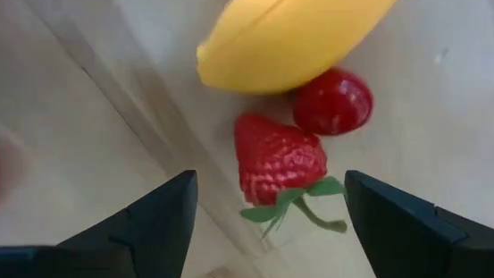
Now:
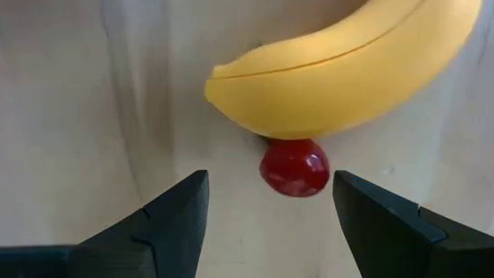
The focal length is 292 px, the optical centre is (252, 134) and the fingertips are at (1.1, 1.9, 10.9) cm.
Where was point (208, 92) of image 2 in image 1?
[204, 77]
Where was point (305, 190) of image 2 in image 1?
[346, 125]
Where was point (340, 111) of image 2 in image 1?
[336, 32]
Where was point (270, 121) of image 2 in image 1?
[274, 76]
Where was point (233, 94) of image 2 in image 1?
[224, 67]
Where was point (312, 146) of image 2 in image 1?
[339, 72]
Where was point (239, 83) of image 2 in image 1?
[227, 53]
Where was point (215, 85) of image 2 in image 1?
[206, 67]
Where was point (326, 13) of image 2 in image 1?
out of view
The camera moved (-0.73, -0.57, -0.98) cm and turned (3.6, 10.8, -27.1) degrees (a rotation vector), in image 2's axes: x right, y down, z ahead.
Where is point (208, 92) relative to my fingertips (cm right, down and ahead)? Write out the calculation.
In image 1: (204, 77)
Lens distortion: small
Corrected for the turn = (204, 77) rotated by (-3.6, -10.8, 27.1) degrees = (177, 64)
Disparity in x = 177 - 208 = -31 px
Pixels from centre = 177 - 252 = -75 px
Depth = (focal length · move right - pixels from centre · move ahead) / disparity = (292 · (-0.73) - (-75) · (-0.98)) / (-31) = (-213.16 - 73.5) / (-31) = -286.66 / (-31) = 9.2 cm
Right of the camera = (x - centre x) · depth / focal length = (208 - 252) · 9.2 / 292 = -1.4 cm
Down from the camera = (y - centre y) · depth / focal length = (92 - 134) · 9.2 / 292 = -1.3 cm
From the fingertips = (right, down, depth) - fingertips = (-1.4, -1.3, 9.2) - (1.1, 1.9, 10.9) = (-2.5, -3.2, -1.7) cm
Between the fingers? no
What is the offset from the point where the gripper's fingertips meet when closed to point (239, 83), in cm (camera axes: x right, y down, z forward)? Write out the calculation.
In image 1: (227, 53)
Lens distortion: small
Corrected for the turn = (227, 53) rotated by (-3.6, -10.8, 27.1) degrees = (209, 55)
Disparity in x = 209 - 239 = -30 px
Pixels from centre = 209 - 252 = -43 px
Depth = (focal length · move right - pixels from centre · move ahead) / disparity = (292 · (-0.73) - (-43) · (-0.98)) / (-30) = (-213.16 - 42.14) / (-30) = -255.3 / (-30) = 8.5 cm
Right of the camera = (x - centre x) · depth / focal length = (239 - 252) · 8.5 / 292 = -0.4 cm
Down from the camera = (y - centre y) · depth / focal length = (83 - 134) · 8.5 / 292 = -1.5 cm
From the fingertips = (right, down, depth) - fingertips = (-0.4, -1.5, 8.5) - (1.1, 1.9, 10.9) = (-1.5, -3.4, -2.4) cm
Between the fingers? no
